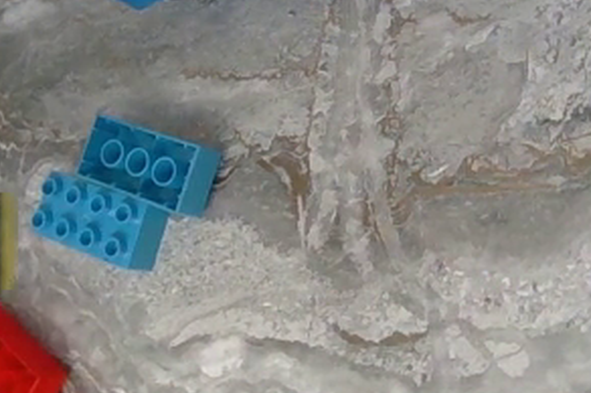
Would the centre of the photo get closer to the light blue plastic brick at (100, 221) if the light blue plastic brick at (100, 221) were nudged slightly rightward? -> yes
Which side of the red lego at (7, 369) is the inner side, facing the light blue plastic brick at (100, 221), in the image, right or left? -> right
